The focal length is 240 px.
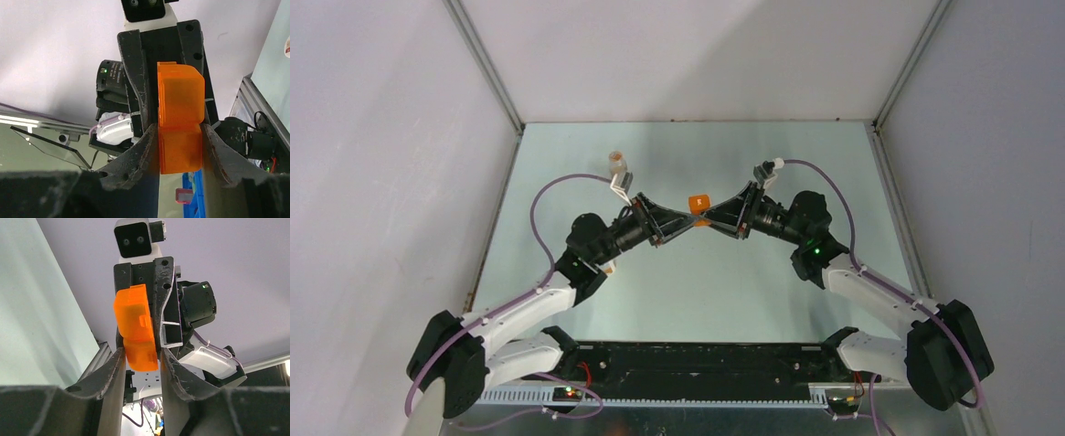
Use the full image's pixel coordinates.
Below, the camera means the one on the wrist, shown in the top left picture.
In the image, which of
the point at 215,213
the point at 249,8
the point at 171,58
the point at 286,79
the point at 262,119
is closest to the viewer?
the point at 215,213

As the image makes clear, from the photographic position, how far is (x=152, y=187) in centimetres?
9.0

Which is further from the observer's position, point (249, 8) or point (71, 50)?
point (71, 50)

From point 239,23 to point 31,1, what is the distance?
0.60 meters

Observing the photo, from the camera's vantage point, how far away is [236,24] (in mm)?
676

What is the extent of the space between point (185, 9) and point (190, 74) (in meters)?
0.63

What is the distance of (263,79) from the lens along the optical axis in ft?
2.03

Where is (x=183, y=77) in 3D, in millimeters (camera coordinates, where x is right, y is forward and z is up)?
(18, 112, 15)

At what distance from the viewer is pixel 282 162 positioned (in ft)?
1.51

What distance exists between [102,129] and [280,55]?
1.499 ft

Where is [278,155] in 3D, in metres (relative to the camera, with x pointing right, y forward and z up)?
(0.285, 0.477, -0.100)

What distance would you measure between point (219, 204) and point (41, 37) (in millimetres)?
807

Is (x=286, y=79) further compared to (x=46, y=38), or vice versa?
(x=46, y=38)

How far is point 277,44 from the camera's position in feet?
1.89

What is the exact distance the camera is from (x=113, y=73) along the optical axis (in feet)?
1.02

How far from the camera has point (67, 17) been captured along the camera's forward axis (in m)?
0.72

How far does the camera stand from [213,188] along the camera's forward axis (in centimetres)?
8.2
